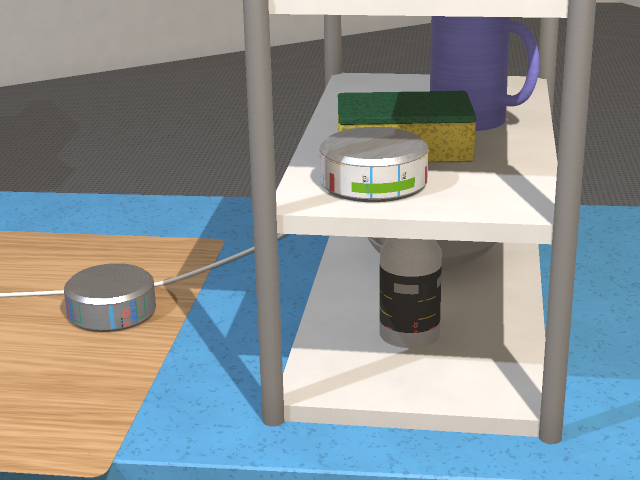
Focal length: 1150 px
Estimate how far from the lens the bottle near (410, 292) is. Use millimeters.
984 mm

What is the distance between the camera and the can near (110, 297)? Use millimeters.
1062 mm

What's the depth to the point at (451, 410)? Use millimeters.
913 mm

